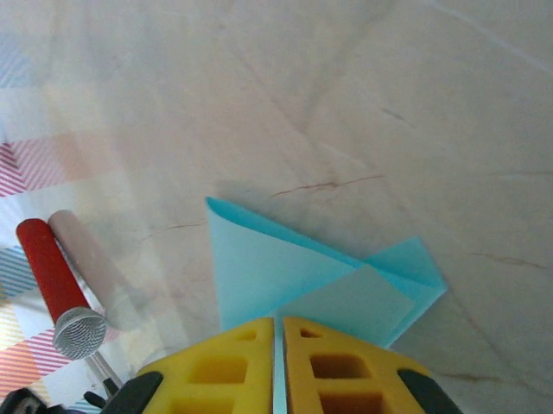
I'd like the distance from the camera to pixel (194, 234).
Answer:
15.3 cm
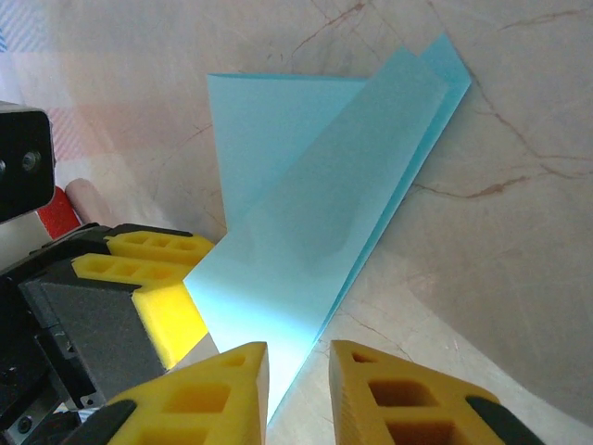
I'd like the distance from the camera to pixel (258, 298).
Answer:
12.7 cm
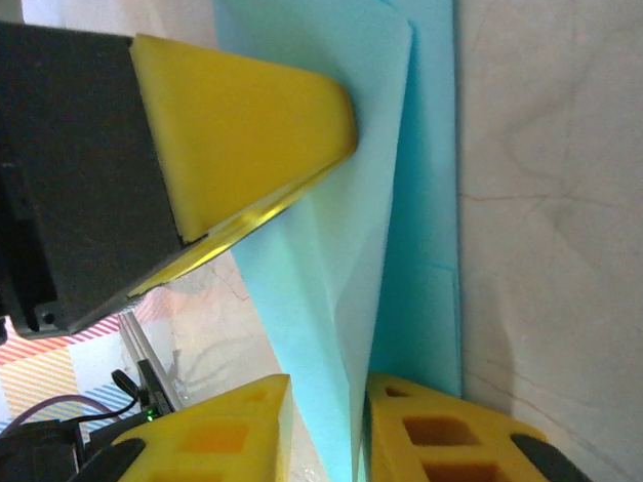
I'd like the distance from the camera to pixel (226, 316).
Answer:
18.8 cm
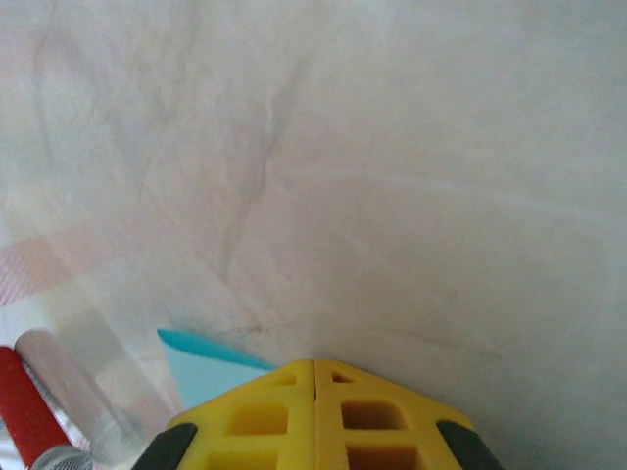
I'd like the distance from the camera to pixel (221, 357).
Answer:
12.2 cm
